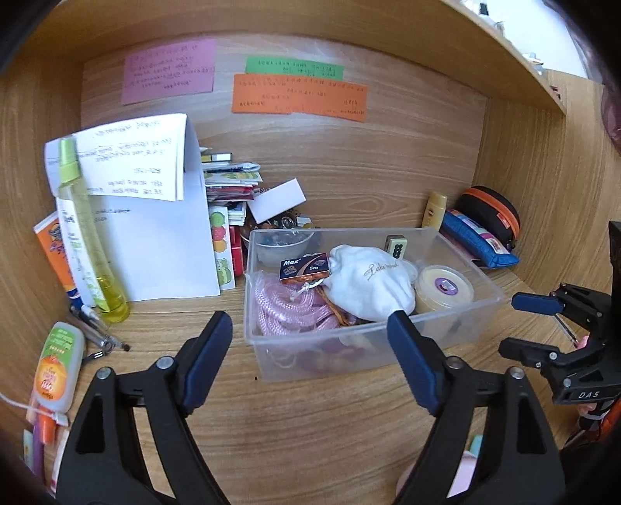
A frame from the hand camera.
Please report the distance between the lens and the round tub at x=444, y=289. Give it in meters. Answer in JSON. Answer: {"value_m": 0.212}
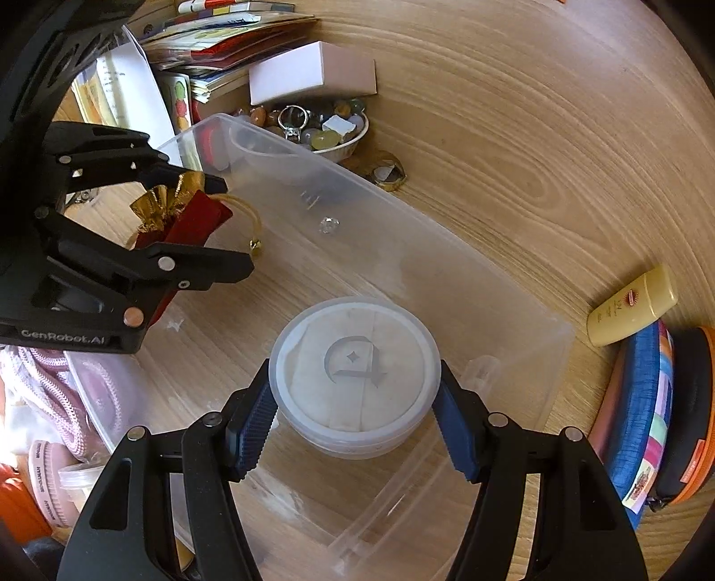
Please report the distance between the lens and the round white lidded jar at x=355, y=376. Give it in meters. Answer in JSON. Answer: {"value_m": 0.096}
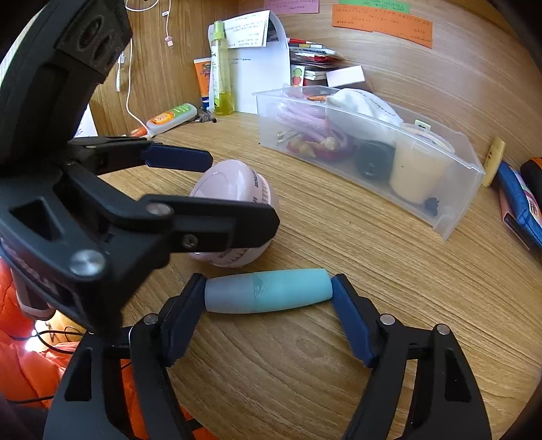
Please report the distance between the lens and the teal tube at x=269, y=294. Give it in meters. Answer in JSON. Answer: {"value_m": 0.107}
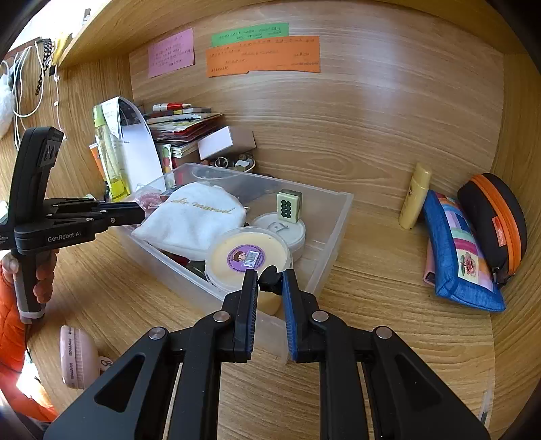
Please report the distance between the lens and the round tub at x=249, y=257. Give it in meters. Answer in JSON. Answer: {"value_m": 0.154}
